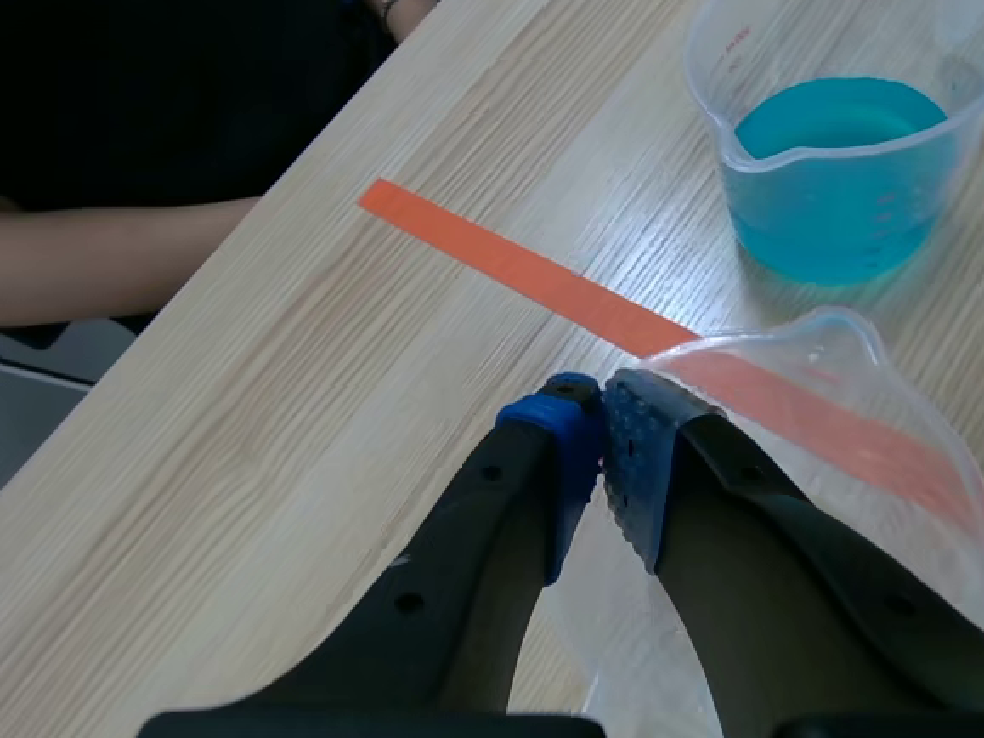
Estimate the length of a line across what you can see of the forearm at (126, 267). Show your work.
Real span ≈ 7.7 cm
Opposite edges: (124, 210), (129, 314)
Span in the image = √((129 − 124)² + (314 − 210)²) = 104 px
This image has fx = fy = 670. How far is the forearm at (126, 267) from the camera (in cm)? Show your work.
Distance = focal length × real span / span in the image = 670 × 7.7 / 104 = 49.6 cm
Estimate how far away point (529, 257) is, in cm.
30.1
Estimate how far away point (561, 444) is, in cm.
10.3
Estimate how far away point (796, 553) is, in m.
0.07
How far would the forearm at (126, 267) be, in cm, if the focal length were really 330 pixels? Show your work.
Distance = focal length × real span / span in the image = 330 × 7.7 / 104 = 24.4 cm
